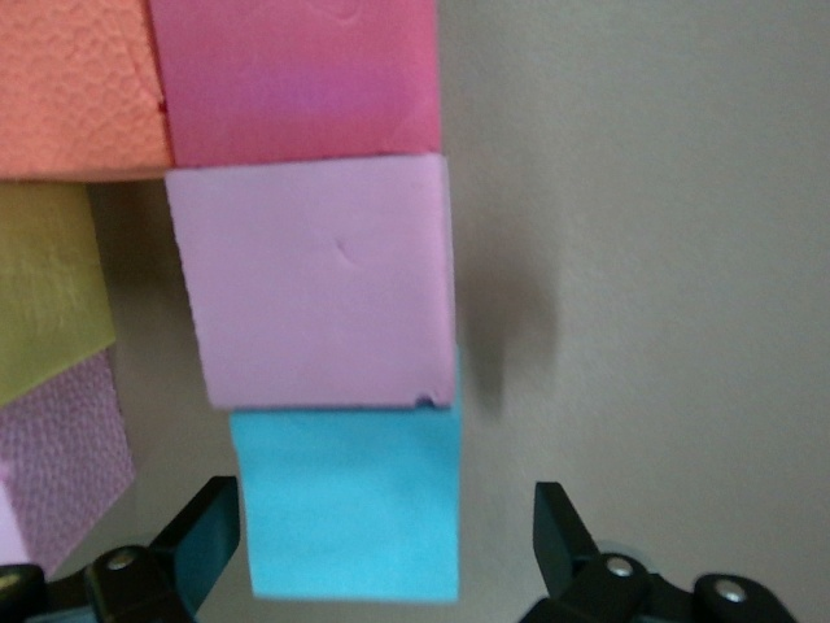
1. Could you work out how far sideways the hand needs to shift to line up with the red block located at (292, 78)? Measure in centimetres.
left: 1.6 centimetres
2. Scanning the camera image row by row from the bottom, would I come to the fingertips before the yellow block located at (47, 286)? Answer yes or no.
yes
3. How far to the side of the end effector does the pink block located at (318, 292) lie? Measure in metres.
left: 0.013 metres
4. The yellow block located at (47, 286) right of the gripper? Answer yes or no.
no
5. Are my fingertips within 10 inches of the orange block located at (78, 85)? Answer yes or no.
yes
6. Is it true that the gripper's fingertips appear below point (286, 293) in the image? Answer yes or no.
yes
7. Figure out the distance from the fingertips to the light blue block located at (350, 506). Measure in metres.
0.031 metres
